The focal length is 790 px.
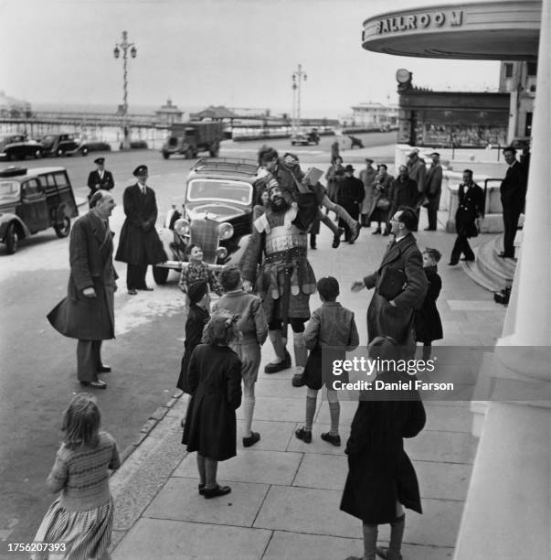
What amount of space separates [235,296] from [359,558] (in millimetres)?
2506

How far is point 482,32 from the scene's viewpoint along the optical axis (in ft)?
47.6

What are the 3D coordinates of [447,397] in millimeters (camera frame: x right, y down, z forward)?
(1730, 1182, 7906)

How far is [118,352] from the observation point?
9.93m

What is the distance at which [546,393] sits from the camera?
4410mm

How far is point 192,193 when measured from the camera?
14.4 m

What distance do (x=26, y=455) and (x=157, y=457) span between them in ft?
3.84

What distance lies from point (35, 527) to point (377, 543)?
8.14ft

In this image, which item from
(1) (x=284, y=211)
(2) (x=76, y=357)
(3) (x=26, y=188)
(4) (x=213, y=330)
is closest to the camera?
(4) (x=213, y=330)

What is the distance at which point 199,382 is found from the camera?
18.8 ft

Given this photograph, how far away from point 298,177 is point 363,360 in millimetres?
2068

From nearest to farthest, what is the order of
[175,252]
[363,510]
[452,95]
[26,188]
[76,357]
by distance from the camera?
1. [363,510]
2. [76,357]
3. [175,252]
4. [26,188]
5. [452,95]

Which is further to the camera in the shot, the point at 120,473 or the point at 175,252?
the point at 175,252

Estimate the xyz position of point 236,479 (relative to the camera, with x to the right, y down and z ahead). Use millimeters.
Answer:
(-313, 1590, 6254)

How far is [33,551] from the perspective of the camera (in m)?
4.51

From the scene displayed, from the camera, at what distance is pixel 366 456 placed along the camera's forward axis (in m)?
4.72

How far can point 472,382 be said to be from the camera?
8.20 metres

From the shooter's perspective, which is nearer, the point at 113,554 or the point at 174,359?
the point at 113,554

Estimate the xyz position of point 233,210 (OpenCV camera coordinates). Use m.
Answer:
(-0.74, -1.23, 13.87)

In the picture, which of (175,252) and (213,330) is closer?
(213,330)

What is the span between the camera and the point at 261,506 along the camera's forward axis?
19.0 feet

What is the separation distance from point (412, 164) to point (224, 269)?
1249 centimetres

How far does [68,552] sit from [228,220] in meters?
9.37
